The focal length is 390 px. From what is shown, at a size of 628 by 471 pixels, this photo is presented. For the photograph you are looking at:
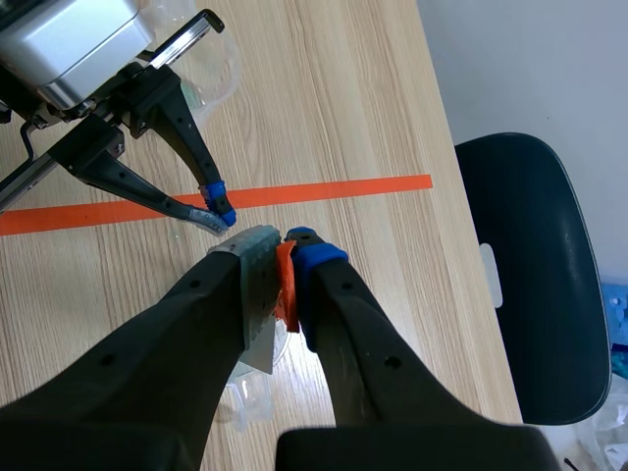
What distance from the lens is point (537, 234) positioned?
0.589 m

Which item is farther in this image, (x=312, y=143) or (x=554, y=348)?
(x=554, y=348)

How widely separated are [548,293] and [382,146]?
1.137 ft

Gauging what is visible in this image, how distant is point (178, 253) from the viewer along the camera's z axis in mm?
372

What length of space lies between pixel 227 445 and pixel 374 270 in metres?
0.249

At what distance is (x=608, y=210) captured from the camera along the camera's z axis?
117.7 cm

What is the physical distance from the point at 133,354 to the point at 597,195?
4.583 ft

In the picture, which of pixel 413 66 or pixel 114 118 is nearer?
pixel 114 118

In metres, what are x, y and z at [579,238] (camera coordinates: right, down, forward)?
(0.397, 0.009, 0.581)

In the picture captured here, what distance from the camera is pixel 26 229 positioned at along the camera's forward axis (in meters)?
0.317

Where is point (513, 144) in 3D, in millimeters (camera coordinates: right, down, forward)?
(296, -135, 582)

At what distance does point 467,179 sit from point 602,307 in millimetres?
280

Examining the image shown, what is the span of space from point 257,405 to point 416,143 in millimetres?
397

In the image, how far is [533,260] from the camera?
0.594 metres

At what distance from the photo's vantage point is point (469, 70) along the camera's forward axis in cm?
101.2

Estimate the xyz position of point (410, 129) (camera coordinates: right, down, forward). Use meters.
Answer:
(0.129, -0.149, 0.547)

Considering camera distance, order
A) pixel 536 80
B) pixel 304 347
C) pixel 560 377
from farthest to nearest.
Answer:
1. pixel 536 80
2. pixel 560 377
3. pixel 304 347

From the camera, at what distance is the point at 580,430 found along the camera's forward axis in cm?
151.5

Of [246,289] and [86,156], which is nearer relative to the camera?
[246,289]

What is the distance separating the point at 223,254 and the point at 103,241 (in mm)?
293

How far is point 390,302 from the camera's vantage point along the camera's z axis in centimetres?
48.0

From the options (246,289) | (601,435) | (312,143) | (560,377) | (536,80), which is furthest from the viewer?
(601,435)

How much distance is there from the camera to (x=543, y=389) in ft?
1.899
